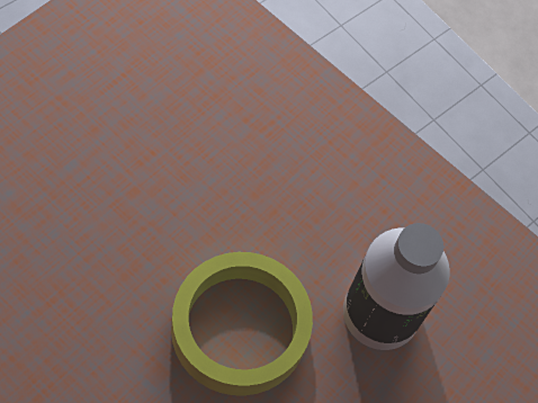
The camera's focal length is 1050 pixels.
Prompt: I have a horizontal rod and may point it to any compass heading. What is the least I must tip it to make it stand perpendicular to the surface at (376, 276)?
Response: ~33 deg

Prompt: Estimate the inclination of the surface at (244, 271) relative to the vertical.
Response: ~1 deg

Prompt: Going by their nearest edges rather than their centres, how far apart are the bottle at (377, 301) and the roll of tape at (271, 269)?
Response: ~0.028 m

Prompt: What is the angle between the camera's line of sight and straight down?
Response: ~27 deg

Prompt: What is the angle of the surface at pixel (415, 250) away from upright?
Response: ~90 deg

